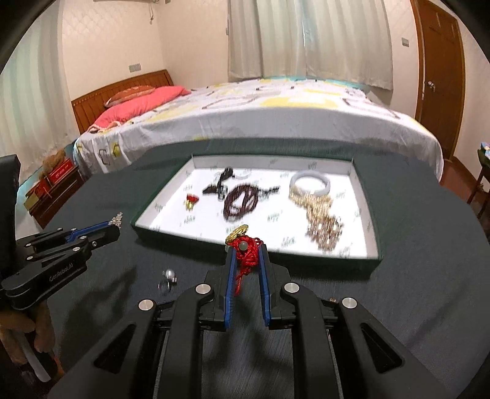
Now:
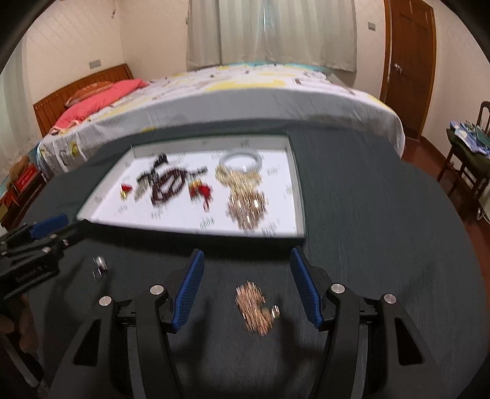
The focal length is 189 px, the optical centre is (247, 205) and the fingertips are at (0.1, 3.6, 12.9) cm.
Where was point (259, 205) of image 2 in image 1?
[336, 228]
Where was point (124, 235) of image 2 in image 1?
[193, 248]
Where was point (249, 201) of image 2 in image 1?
[327, 223]
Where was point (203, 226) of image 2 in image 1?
[284, 245]
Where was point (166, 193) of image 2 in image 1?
[239, 208]
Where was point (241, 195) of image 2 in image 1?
[318, 217]
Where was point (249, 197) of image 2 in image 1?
[325, 220]
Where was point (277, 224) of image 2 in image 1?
[351, 246]
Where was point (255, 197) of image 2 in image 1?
[333, 220]
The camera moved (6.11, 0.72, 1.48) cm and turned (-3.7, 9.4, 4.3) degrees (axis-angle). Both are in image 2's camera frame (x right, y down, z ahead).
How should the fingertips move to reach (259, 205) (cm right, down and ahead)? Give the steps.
Match in image 1: (336, 228)
Lens distortion: too large to triangulate
Depth ≈ 21.0 cm
Right of the camera = (x − centre x) × depth / focal length = (259 − 247) × 21.0 / 189 = 1.3 cm
Down from the camera = (y − centre y) × depth / focal length = (205 − 205) × 21.0 / 189 = 0.0 cm
From the fingertips = (right, down, depth) − fingertips = (1.3, 0.0, 21.0) − (0.1, 3.6, 12.9) = (1.2, -3.6, 8.1) cm
If I closed now, would that point be between the fingertips? no
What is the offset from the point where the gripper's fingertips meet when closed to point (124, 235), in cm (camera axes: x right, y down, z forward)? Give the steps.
Match in image 1: (193, 248)
Lens distortion: too large to triangulate
Depth ≈ 19.0 cm
Right of the camera ≈ -14.8 cm
Down from the camera ≈ 3.6 cm
From the fingertips = (right, down, depth) − fingertips = (-14.8, 3.6, 19.0) − (0.1, 3.6, 12.9) = (-14.9, 0.0, 6.1) cm
If I closed now, would that point be between the fingertips? no
